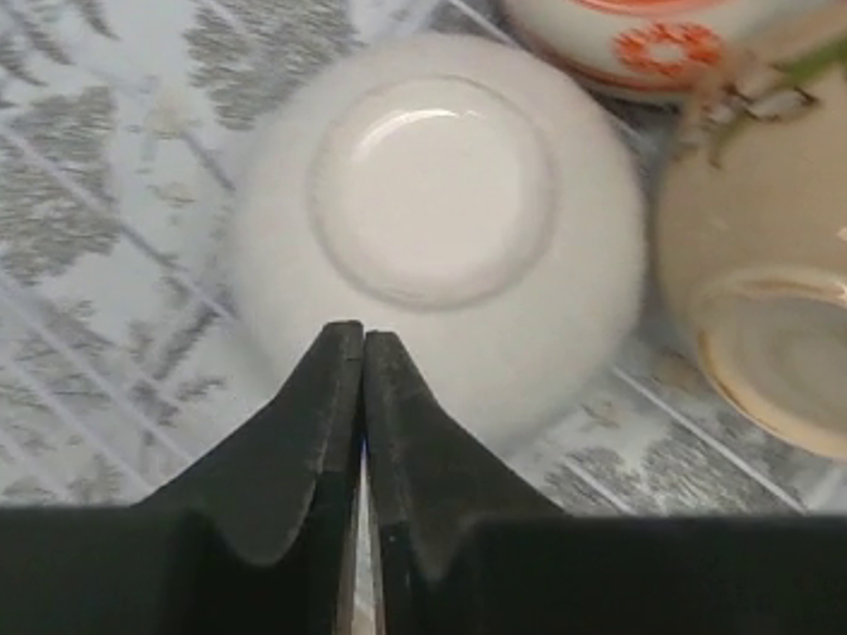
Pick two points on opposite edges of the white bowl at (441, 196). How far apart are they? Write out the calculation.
Actual size ~ 10.1 cm
Opposite edges: (251, 168), (641, 292)
Size in pixels = sqrt((641 - 251)**2 + (292 - 168)**2) = 409 px
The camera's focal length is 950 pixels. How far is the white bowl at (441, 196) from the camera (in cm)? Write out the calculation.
Distance from the camera = focal length * actual size / size in pixels = 950 * 10.1 / 409 = 23.5 cm
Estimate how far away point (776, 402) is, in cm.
22.3
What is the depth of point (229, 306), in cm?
31.8
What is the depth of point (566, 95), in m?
0.228
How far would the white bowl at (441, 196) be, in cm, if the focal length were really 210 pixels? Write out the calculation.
Distance from the camera = focal length * actual size / size in pixels = 210 * 10.1 / 409 = 5.2 cm
